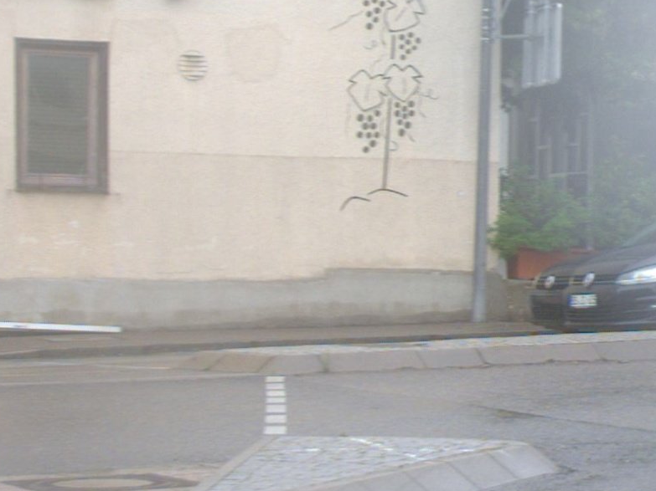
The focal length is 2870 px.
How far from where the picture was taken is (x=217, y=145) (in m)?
31.9

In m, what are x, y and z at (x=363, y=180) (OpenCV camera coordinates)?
(0.40, -0.73, 32.51)

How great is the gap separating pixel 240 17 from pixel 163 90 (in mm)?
1219

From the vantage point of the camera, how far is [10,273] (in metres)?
31.0

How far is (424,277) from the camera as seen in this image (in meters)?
32.7

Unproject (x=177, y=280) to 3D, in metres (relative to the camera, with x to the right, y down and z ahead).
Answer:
(-1.66, 0.38, 31.62)

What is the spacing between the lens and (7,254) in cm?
3095

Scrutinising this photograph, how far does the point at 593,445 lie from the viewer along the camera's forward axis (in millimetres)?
15390

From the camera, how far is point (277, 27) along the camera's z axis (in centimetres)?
3215

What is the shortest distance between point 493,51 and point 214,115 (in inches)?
137

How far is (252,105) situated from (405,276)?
8.60ft

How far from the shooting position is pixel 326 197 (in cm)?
3232

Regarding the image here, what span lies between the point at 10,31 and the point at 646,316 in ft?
28.7

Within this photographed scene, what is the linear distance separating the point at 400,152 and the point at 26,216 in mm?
4450

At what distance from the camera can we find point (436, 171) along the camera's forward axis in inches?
1293

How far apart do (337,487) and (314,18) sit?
20.6m

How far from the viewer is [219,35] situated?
31.9 meters

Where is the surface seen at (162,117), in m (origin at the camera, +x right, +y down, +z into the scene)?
(-1.81, -1.40, 31.66)
